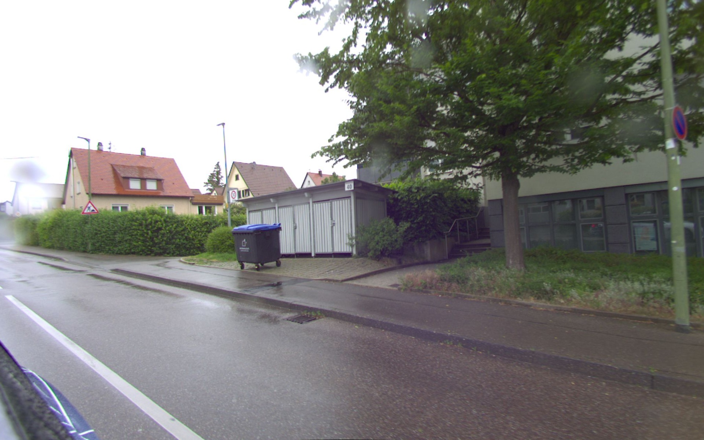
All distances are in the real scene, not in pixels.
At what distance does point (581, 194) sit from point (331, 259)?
24.2ft

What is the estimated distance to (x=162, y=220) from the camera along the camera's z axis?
19708 millimetres

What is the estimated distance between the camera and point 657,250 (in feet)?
29.2

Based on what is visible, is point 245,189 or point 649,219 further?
point 245,189

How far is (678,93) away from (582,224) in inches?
262

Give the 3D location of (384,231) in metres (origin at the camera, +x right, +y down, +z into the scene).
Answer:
(1.09, 0.35, 10.56)

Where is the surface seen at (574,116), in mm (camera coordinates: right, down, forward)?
(3513, -1531, 5631)

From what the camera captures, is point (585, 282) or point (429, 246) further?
point (429, 246)

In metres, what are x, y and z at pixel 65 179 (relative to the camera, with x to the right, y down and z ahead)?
(-30.49, -4.19, 39.73)

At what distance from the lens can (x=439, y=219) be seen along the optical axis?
11972 mm

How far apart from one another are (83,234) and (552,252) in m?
22.4

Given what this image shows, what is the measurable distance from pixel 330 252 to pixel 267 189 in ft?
142

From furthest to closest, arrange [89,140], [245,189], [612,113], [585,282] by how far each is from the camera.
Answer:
[245,189]
[89,140]
[612,113]
[585,282]

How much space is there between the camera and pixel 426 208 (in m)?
11.7

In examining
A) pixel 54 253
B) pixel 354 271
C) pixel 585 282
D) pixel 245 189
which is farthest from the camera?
pixel 245 189

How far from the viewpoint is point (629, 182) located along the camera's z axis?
9555 mm

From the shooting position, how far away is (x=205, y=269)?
11.7 meters

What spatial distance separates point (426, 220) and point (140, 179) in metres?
37.2

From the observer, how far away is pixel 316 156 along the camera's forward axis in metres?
9.34

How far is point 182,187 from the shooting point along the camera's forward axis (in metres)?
43.3

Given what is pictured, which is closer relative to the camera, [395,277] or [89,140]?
[395,277]

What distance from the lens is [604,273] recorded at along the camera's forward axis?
6.56 metres

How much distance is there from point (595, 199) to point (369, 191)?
639 cm
